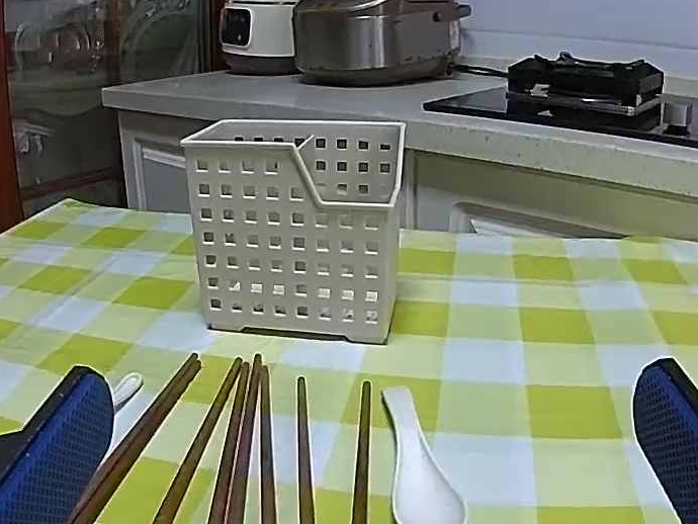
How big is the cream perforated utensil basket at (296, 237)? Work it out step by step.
Actual span: about 16.2 cm
Edges: (283, 332), (295, 122)
Apparent span = sqrt((295 - 283)^2 + (332 - 122)^2) = 210 px
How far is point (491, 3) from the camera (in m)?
1.322
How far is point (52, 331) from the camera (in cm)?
44.7
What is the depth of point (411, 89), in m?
1.074
